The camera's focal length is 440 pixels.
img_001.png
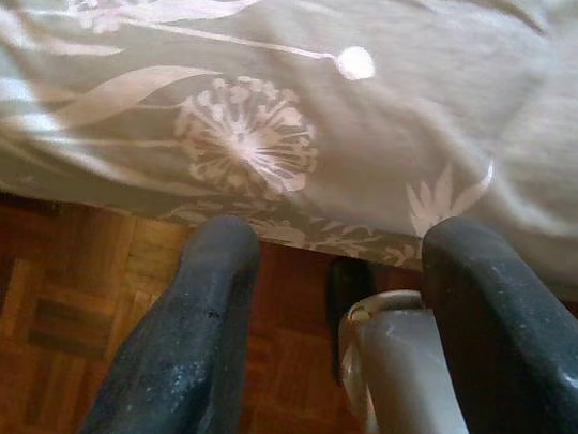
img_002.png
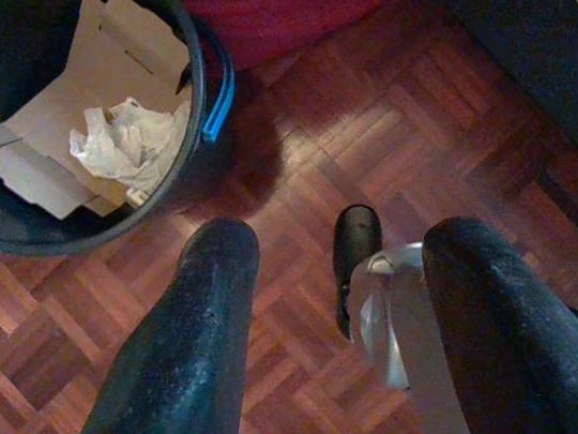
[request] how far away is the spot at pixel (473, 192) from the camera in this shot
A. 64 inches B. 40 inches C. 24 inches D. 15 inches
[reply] C
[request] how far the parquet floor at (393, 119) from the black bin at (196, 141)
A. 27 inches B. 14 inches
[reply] B
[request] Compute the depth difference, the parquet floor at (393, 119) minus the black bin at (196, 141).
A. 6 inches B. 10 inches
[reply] B
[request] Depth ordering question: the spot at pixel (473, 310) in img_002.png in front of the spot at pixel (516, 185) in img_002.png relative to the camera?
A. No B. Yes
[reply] B
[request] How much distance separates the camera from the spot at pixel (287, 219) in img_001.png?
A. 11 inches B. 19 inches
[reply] A
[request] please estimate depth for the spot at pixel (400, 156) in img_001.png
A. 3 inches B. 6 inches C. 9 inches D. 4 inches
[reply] C
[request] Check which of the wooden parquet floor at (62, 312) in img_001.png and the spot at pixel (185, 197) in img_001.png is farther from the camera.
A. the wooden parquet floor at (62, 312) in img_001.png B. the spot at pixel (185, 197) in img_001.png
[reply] A
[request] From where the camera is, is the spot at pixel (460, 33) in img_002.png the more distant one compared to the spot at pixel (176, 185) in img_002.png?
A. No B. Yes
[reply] B
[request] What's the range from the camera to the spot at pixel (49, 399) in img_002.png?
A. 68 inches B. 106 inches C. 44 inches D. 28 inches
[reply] D
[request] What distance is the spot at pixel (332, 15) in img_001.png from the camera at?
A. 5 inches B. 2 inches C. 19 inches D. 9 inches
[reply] D
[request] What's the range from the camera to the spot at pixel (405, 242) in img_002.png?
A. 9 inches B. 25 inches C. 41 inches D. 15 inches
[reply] B
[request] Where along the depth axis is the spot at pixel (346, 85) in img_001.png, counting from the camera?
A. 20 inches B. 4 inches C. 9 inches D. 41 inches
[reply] C
